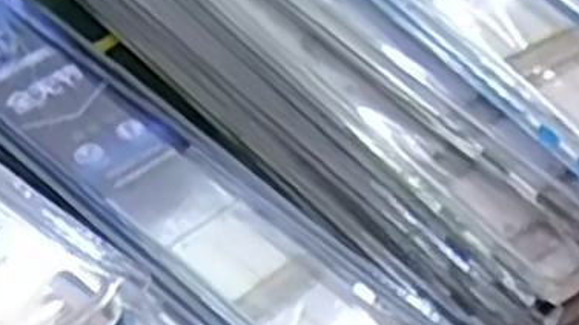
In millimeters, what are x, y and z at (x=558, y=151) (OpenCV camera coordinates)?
(91, -4, 386)

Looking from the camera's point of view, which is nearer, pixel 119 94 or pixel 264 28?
pixel 264 28

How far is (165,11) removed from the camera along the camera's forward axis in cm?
57.6

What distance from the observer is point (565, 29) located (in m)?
0.434

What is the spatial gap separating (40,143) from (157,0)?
0.300 ft

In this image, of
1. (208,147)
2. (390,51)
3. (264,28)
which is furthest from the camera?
(208,147)

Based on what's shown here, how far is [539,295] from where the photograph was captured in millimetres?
391

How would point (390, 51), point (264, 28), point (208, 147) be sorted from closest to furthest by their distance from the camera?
point (390, 51) < point (264, 28) < point (208, 147)

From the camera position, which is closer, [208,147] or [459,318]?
[459,318]

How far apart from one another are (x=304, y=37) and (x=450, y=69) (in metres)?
0.081

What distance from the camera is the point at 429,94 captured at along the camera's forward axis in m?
0.437

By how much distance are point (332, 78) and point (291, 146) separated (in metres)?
0.057

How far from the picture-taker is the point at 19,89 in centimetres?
59.0

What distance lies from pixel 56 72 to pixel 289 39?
0.163 metres

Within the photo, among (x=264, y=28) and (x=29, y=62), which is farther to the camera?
(x=29, y=62)

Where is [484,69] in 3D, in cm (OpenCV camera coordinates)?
(7.1, -3.4, 41.4)

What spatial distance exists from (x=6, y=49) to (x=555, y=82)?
32.1 cm

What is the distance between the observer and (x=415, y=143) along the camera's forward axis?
44.5 centimetres

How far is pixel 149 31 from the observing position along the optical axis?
603 millimetres

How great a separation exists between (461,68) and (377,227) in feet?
0.306

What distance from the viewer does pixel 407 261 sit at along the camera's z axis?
488 mm

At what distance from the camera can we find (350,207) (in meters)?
0.496

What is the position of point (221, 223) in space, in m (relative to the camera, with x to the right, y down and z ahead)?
(-0.031, 0.028, 0.526)
